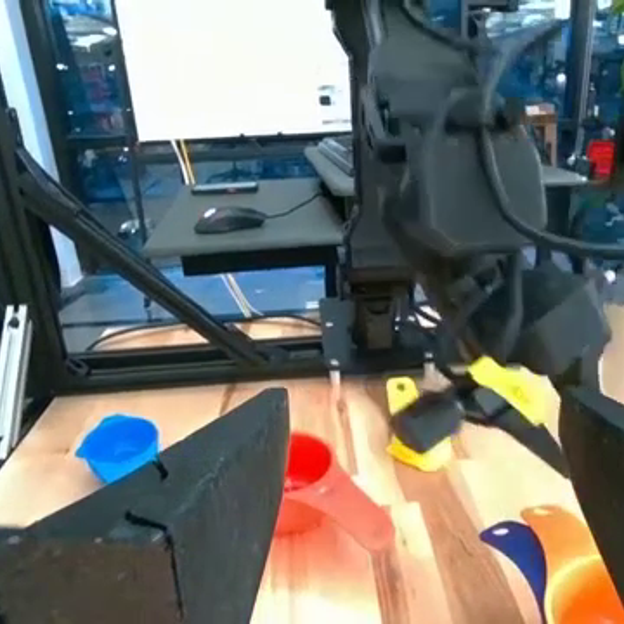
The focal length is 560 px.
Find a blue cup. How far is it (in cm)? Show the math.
Pixel: (118, 448)
Opposite edges: (93, 470), (149, 421)
Size in the image = sqrt((149 - 93)**2 + (470 - 421)**2) = 74 px
Actual size ~ 6.3 cm
Depth = focal length * actual size / size in the image = 560 * 6.3 / 74 = 47.7 cm
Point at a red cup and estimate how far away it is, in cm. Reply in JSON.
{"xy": [323, 494], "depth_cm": 38.8}
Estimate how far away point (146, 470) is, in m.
0.07
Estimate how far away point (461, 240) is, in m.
0.26
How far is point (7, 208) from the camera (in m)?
0.53
